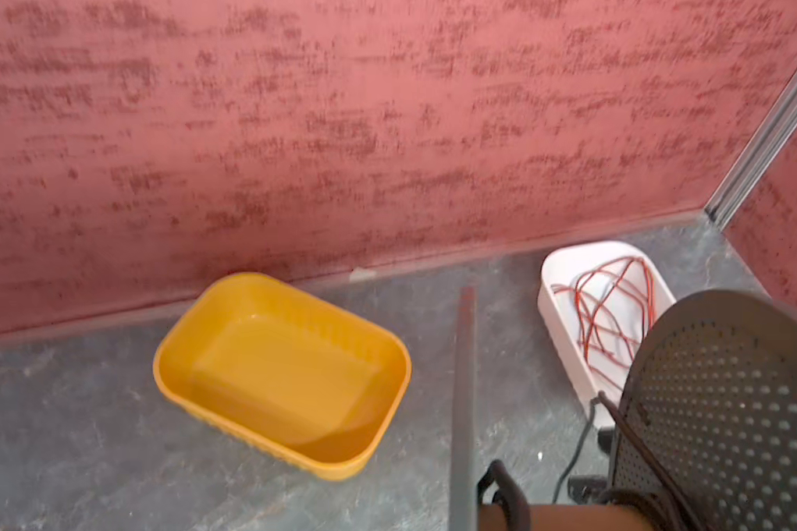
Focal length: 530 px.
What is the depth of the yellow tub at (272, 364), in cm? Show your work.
Actual span ≈ 24.6 cm
Opposite edges: (180, 320), (390, 421)
Span in the image = √((390 - 180)² + (421 - 320)²) = 233 px
Depth = focal length · actual span / span in the image = 530 · 24.6 / 233 = 56.0 cm
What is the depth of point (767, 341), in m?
0.11
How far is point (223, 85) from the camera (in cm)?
47.0
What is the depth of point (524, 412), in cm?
63.9
